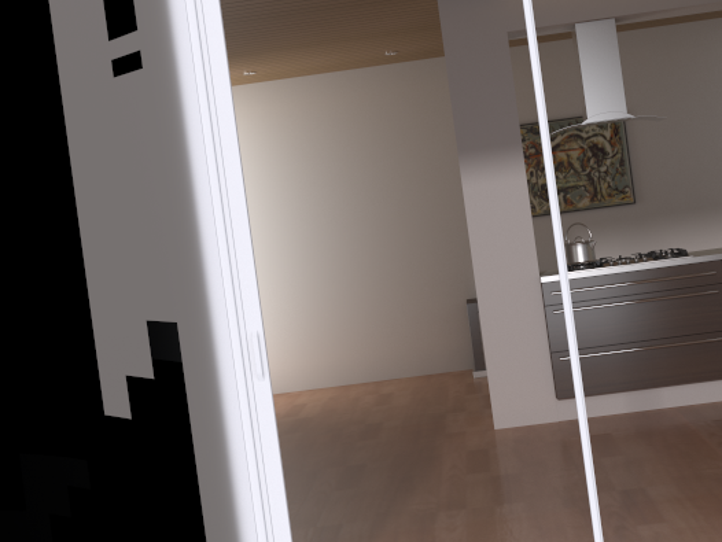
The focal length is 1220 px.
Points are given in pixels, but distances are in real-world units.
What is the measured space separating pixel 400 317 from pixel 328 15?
3579 millimetres

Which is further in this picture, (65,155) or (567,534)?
(567,534)

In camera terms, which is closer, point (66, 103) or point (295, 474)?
point (66, 103)

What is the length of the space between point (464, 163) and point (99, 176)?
3.67m

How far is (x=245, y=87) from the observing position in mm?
10544

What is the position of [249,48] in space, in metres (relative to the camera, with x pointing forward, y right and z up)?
(8.56, -0.79, 1.57)

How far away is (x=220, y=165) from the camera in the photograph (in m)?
4.16

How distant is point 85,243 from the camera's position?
4.20 metres

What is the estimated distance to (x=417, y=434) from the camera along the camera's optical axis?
25.5ft

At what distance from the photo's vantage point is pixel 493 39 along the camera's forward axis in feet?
24.4

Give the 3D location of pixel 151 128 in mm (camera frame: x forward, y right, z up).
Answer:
(4153, -712, 486)

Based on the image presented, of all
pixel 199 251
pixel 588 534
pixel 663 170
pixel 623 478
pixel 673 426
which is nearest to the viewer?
pixel 199 251

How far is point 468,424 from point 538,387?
0.58 metres

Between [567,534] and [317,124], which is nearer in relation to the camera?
[567,534]

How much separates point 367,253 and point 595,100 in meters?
3.47

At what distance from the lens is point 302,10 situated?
24.0 ft

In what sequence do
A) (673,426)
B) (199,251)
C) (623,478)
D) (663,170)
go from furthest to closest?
(663,170)
(673,426)
(623,478)
(199,251)

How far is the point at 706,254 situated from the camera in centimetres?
743

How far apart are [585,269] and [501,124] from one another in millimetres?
1033

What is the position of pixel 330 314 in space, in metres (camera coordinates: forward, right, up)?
(10.58, -0.27, -0.38)

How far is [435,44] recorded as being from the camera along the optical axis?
957 cm

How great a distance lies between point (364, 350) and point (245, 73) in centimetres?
260

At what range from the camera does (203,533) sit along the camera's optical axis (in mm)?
4209
